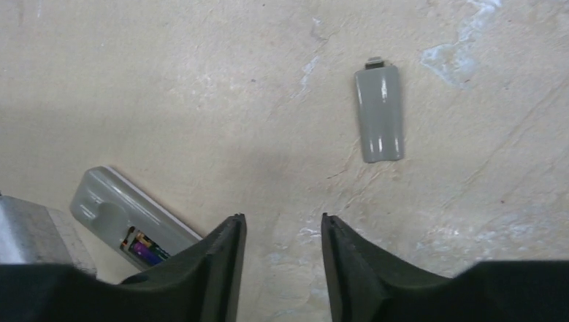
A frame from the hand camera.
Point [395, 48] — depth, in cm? 18.3 cm
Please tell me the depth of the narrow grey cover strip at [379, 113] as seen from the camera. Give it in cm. 18.7 cm
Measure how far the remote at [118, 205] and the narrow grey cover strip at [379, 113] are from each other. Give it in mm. 187 mm
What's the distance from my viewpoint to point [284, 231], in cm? 21.9 cm
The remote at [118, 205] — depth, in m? 0.224 m
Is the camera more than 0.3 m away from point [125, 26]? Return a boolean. false
